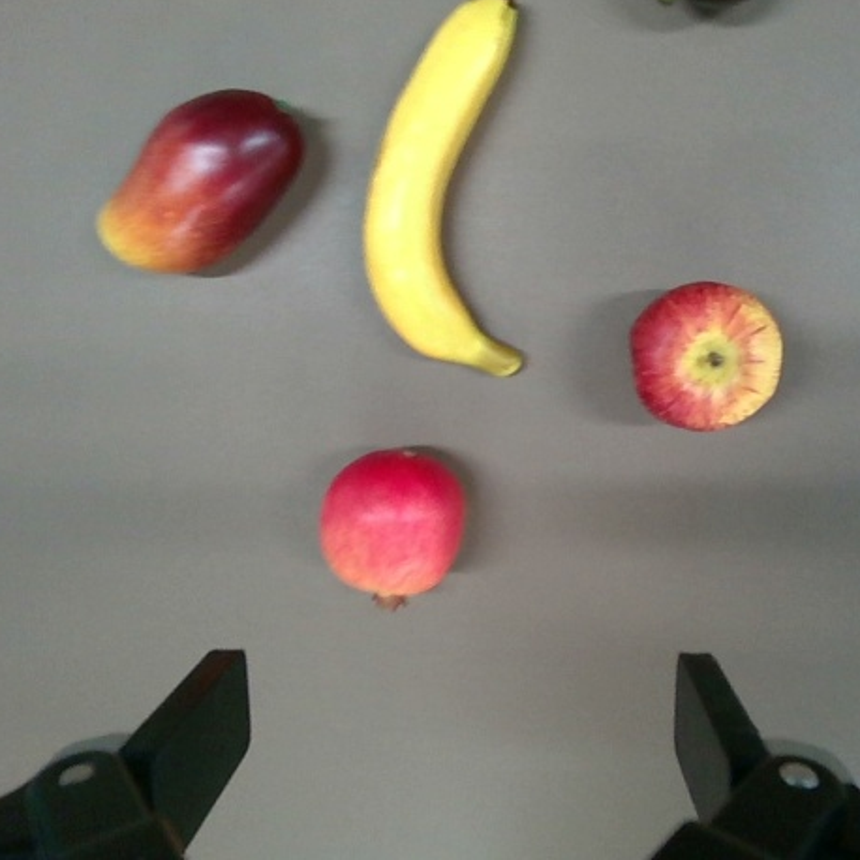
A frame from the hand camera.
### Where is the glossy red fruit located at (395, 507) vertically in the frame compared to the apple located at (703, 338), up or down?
Down

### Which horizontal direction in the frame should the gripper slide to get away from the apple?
Left

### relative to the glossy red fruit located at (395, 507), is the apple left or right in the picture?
Right

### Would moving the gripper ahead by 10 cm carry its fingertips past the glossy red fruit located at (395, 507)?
No

